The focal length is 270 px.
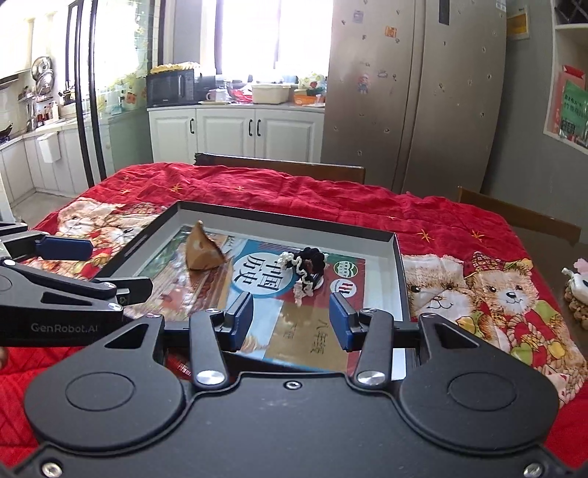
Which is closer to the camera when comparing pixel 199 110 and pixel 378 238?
pixel 378 238

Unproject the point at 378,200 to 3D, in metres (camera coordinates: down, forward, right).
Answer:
(-0.058, 0.500, 0.163)

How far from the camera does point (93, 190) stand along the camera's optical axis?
1.618 feet

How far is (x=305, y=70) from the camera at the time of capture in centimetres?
177.7

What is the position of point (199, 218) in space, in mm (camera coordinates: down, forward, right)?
(-19, 390, -137)

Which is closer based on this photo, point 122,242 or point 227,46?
point 122,242

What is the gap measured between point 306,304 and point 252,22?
90.15 inches

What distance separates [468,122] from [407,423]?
4.826 feet

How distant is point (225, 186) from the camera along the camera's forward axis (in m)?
0.519

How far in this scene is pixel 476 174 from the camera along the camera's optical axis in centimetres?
119.9

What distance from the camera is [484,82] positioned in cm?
95.5

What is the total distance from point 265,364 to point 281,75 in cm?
205.1

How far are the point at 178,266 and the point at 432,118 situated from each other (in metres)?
1.298

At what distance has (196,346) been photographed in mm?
69

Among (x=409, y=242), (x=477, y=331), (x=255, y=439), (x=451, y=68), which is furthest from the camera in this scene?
(x=451, y=68)

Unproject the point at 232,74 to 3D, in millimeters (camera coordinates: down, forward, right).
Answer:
(-1264, 1914, -484)

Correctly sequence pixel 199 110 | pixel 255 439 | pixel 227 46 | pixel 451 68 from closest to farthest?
pixel 255 439
pixel 451 68
pixel 199 110
pixel 227 46

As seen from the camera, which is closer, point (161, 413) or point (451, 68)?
point (161, 413)

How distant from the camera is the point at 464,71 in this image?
3.159ft

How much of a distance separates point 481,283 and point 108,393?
0.409 meters

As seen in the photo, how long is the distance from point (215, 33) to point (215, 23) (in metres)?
0.101

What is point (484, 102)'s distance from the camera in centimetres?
100.9

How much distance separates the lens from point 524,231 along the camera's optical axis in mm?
485
